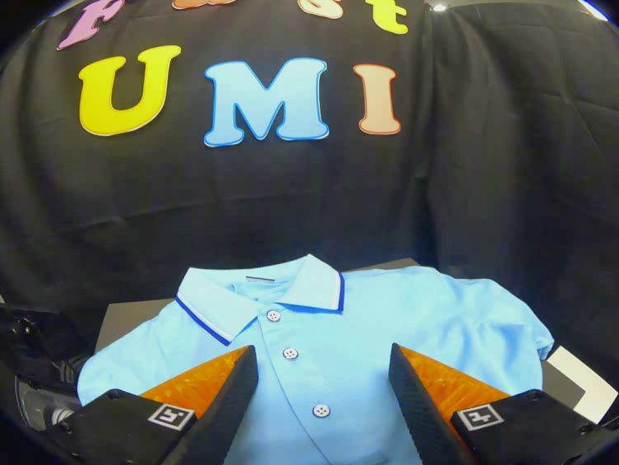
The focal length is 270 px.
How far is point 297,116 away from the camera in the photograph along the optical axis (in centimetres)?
71.7

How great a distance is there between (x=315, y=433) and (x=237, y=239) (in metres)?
0.729

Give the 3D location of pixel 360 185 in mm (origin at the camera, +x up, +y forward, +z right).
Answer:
(177, 855, 164)

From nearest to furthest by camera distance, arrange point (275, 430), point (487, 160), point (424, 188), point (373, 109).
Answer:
1. point (275, 430)
2. point (487, 160)
3. point (373, 109)
4. point (424, 188)

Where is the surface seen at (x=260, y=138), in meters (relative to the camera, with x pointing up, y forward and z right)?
(0.303, 0.709, -0.142)

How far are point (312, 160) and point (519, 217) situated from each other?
26.15 inches

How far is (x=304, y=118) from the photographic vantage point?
726 mm

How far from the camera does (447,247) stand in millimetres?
842

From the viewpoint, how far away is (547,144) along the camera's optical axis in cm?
51.2

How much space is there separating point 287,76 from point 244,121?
8.01 inches

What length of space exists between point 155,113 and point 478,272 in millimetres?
1136

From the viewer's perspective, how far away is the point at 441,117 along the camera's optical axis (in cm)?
78.9

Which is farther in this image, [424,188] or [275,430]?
[424,188]

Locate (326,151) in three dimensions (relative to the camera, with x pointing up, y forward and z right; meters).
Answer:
(0.283, 0.780, 0.049)

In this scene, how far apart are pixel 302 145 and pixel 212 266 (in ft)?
1.625

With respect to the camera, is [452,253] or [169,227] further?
[452,253]

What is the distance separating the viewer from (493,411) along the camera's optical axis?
0.174ft

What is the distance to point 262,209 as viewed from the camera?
2.567 feet

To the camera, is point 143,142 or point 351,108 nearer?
point 143,142

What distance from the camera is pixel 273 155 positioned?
0.738 metres

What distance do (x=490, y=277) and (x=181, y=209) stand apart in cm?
98.4

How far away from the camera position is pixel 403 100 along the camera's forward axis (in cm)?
79.9

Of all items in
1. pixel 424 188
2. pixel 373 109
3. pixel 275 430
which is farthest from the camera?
pixel 424 188
